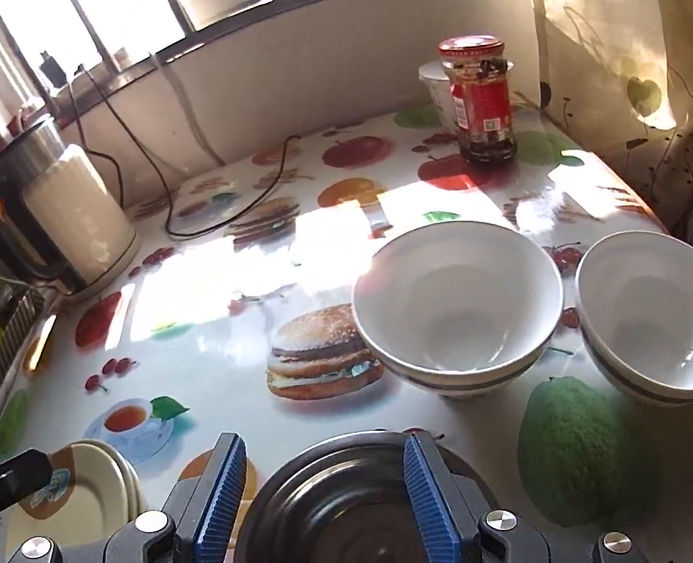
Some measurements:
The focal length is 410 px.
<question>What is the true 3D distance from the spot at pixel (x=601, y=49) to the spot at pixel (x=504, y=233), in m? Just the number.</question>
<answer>0.389</answer>
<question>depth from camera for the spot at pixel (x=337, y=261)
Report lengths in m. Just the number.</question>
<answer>0.359</answer>
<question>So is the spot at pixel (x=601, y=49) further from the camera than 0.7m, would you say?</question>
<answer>No.</answer>
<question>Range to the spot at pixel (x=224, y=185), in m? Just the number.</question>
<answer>0.568</answer>
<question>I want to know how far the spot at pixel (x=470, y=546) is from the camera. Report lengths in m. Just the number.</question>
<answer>0.065</answer>
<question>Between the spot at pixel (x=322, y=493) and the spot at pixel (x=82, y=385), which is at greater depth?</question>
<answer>spot at pixel (x=82, y=385)</answer>
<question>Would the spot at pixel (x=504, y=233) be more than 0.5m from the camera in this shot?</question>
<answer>No.</answer>
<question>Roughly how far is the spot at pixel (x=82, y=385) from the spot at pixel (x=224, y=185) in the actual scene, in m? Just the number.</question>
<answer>0.345</answer>
